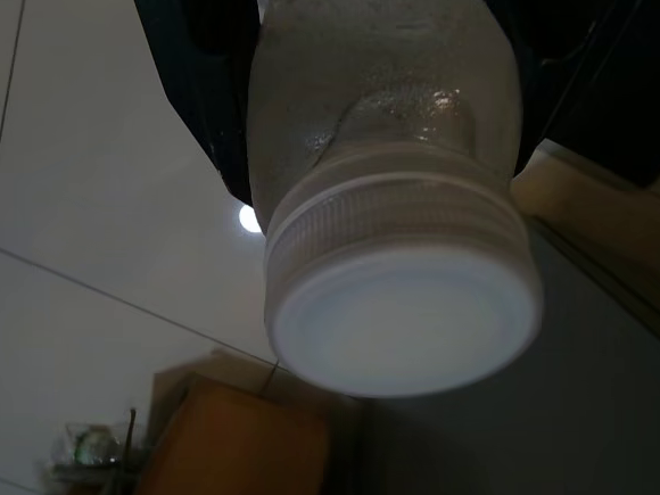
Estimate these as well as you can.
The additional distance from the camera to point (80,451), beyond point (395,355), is 90 cm.
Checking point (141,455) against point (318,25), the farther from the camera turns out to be point (141,455).
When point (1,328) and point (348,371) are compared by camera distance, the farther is point (1,328).
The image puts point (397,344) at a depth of 7 cm.
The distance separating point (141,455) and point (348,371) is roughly 107 cm.
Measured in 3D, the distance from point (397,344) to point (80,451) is 113 cm.
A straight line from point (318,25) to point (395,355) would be 5 cm long.
